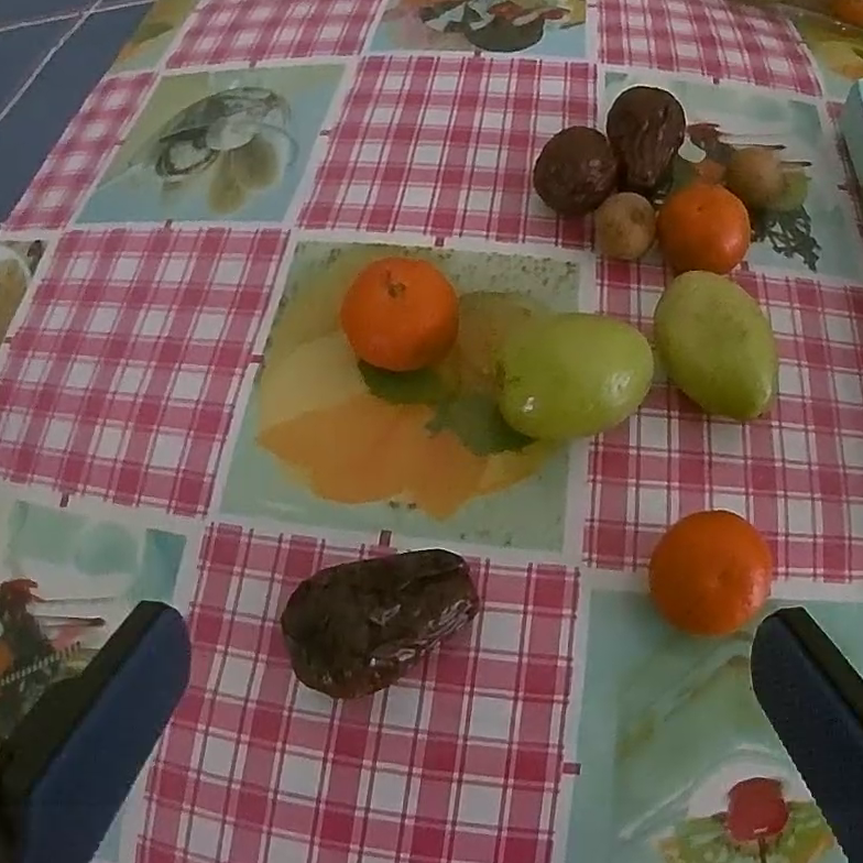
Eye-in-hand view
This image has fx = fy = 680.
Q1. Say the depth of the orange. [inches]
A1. 6.7

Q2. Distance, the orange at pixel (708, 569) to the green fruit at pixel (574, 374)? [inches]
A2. 2.7

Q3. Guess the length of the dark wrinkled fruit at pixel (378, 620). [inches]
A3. 2.2

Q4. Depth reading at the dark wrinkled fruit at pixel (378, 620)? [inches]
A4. 6.6

